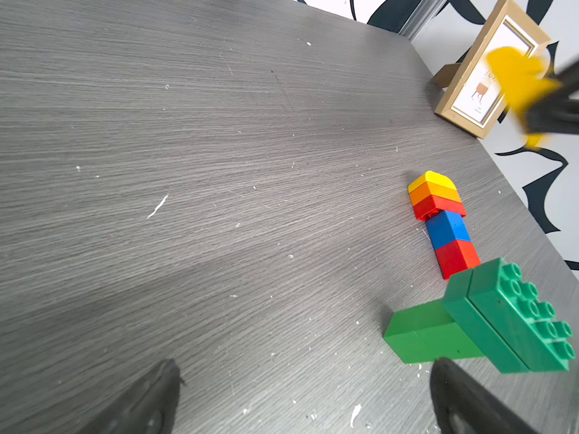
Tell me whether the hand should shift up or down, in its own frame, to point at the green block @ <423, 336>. down
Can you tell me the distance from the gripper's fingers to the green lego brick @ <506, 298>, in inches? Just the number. 5.5
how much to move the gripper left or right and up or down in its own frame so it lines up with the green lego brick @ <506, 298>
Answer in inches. right by 4.9; down by 0.8
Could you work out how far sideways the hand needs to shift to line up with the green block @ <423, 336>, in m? right by 0.097
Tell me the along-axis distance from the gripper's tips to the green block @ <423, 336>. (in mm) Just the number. 87
